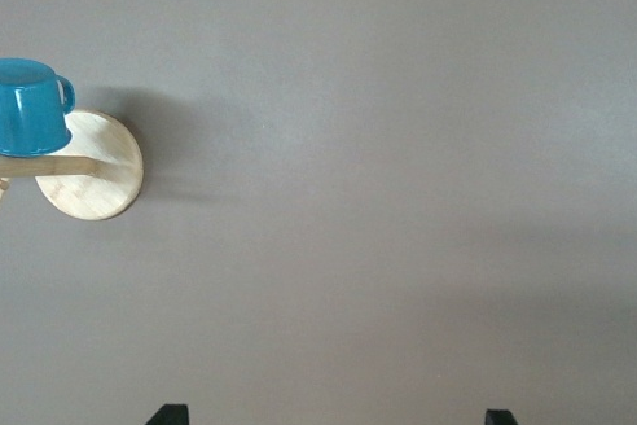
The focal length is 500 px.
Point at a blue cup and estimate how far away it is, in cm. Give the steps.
Location: (23, 112)
Edge pixels: (23, 58), (23, 156)
Size in the image = 156 - 58 = 98 px
Real size ≈ 9.0 cm
Distance = focal length * real size / size in the image = 500 * 9.0 / 98 = 45.9 cm
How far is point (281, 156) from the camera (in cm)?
60.3
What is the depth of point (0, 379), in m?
0.66
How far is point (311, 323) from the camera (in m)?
0.64
